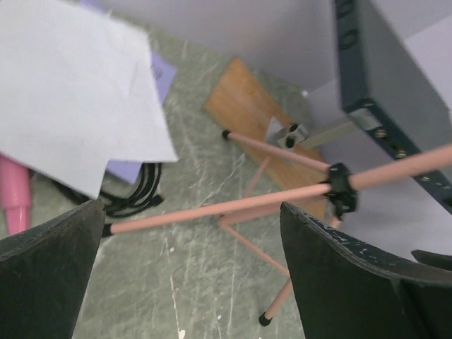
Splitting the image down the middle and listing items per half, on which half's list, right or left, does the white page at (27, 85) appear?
Left.

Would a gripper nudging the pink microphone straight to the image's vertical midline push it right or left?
Right.

